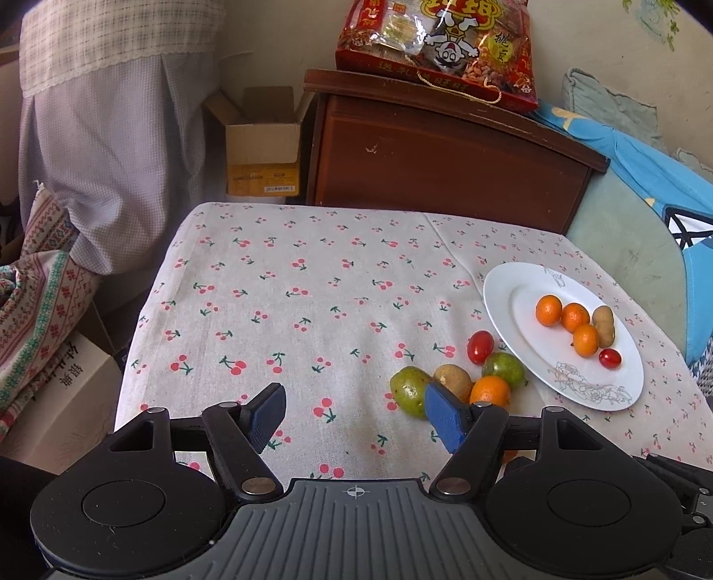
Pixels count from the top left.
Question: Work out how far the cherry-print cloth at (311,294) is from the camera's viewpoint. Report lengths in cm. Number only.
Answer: 27.3

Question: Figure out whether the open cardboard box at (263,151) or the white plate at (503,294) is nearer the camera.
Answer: white plate

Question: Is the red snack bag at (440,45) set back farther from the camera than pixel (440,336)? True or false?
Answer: true

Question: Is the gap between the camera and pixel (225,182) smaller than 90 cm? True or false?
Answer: true

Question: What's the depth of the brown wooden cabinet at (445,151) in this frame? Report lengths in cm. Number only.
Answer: 39.7

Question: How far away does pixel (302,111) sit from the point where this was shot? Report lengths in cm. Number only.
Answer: 54.2

